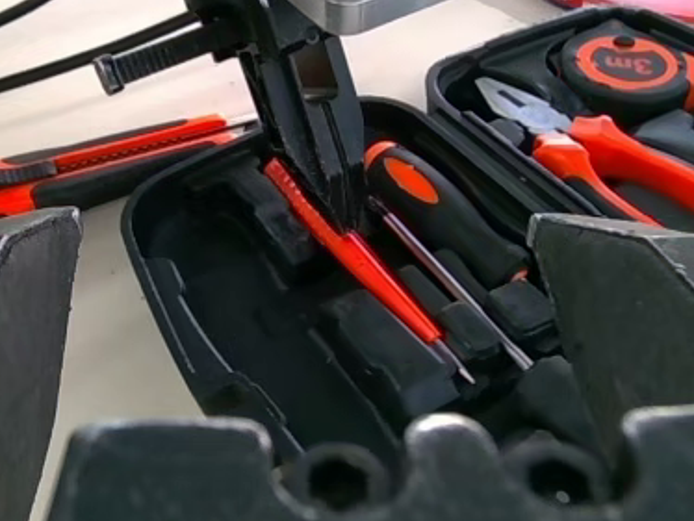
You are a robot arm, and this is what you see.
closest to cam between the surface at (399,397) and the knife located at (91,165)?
the surface at (399,397)

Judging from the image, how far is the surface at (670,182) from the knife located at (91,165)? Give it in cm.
Just about 22.9cm.

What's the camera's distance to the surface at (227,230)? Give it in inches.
The surface at (227,230) sits about 11.1in away.

